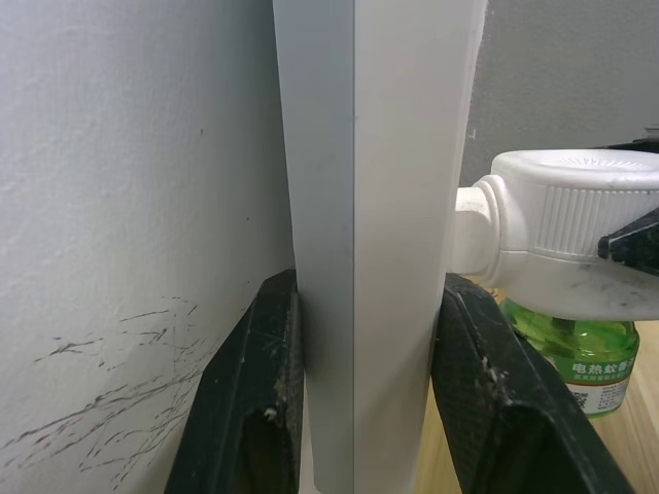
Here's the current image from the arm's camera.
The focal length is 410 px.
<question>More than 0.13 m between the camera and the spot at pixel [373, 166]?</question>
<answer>no</answer>
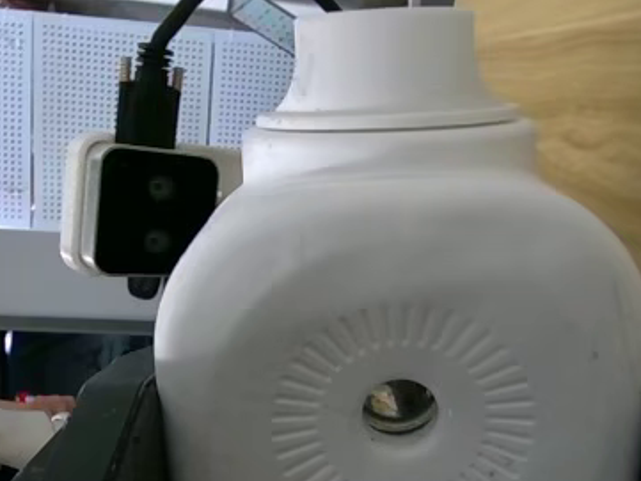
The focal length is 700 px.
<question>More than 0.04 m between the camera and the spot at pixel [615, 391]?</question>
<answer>yes</answer>
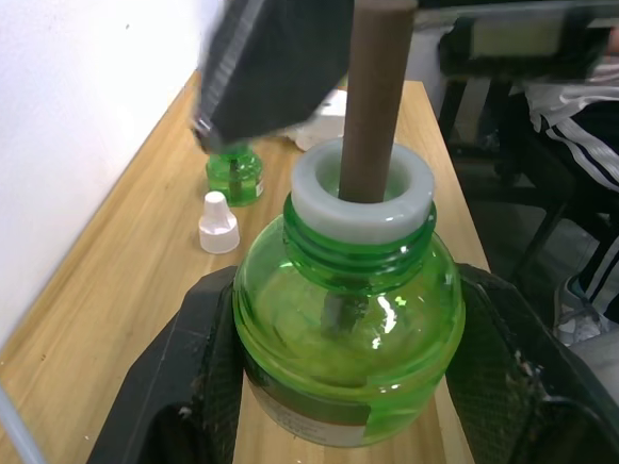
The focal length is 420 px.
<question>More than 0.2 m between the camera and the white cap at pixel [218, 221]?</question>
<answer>yes</answer>
